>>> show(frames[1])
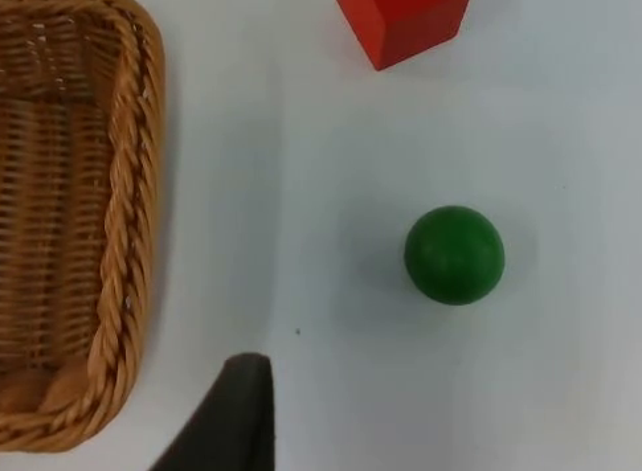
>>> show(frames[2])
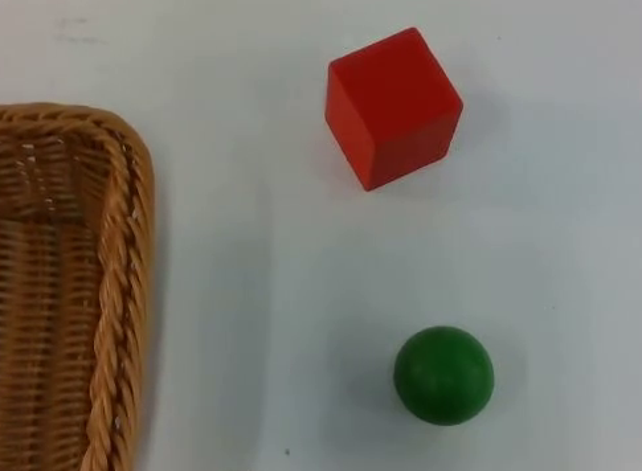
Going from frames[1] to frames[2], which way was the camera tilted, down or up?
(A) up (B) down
A
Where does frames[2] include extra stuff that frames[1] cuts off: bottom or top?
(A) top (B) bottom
A
